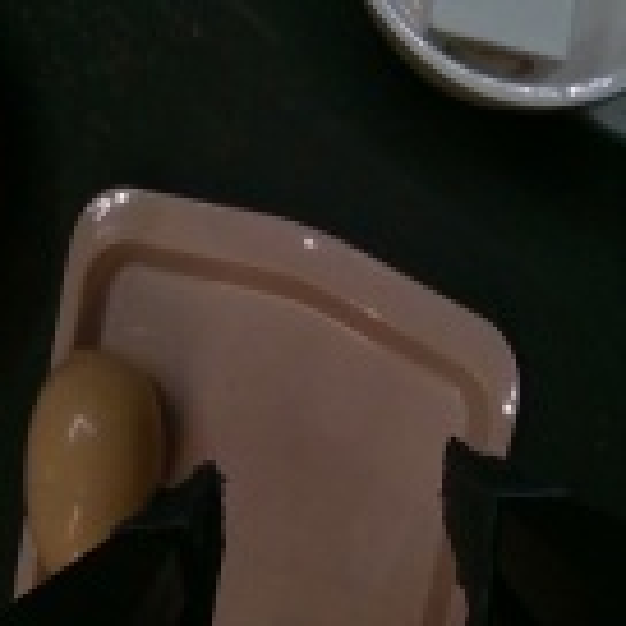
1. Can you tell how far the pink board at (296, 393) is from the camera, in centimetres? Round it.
25cm
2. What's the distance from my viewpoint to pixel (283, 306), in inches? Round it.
10in
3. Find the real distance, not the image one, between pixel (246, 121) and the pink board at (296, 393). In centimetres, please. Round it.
7cm
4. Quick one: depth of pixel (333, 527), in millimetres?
247mm
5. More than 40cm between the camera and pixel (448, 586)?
No
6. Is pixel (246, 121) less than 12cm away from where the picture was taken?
No
